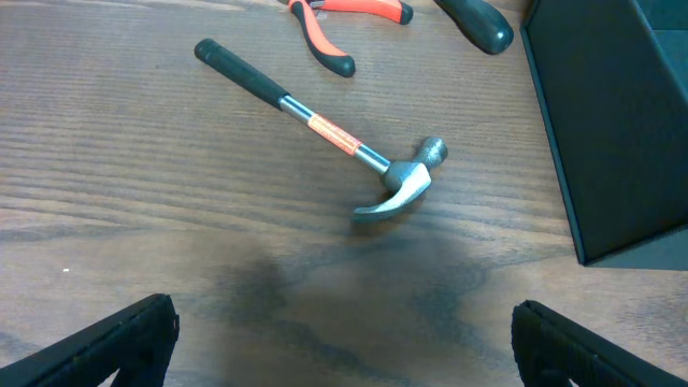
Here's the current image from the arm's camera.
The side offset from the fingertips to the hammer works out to 3.1 centimetres right.
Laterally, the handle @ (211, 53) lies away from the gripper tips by 9.1 centimetres left.
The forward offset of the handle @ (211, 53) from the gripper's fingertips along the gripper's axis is 18.2 centimetres.
